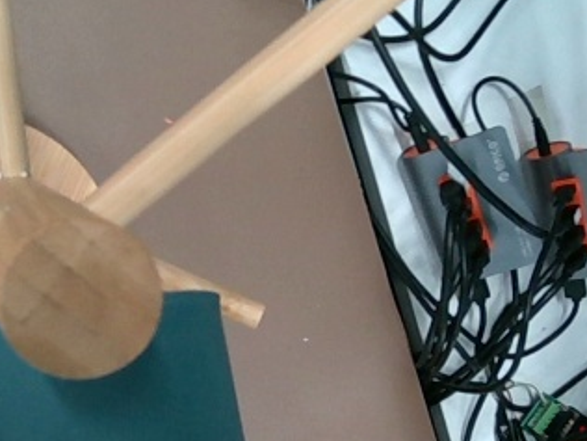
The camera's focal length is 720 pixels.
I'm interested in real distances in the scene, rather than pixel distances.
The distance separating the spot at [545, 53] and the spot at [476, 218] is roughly 13.9 cm.
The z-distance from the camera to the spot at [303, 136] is 43.3 cm.
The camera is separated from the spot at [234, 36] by 40.9 cm.
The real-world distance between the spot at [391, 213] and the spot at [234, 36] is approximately 15.0 cm.
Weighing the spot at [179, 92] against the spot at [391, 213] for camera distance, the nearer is the spot at [179, 92].
